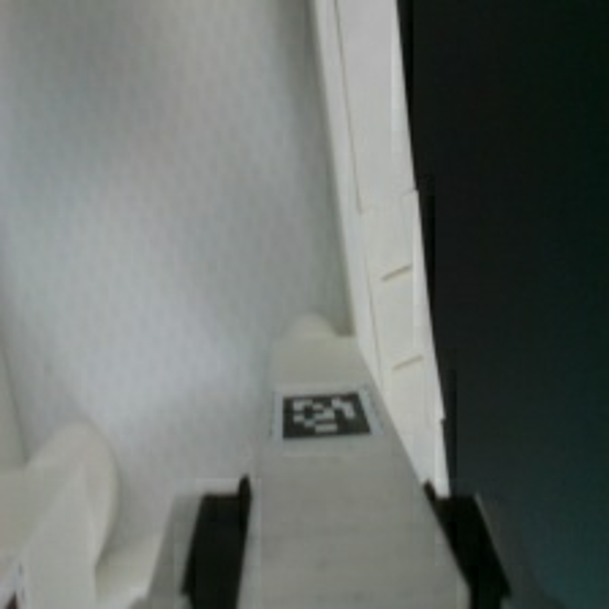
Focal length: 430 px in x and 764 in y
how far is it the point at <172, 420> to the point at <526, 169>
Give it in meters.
Estimated: 0.166 meters.
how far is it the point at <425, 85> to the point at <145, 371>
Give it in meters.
Estimated: 0.137 meters.
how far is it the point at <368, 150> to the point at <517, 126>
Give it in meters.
Estimated: 0.078 meters.
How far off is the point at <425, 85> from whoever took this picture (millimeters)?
About 183 millimeters.
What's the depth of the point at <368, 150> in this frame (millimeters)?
Looks like 155 millimeters.
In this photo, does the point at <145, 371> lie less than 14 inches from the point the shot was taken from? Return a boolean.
true
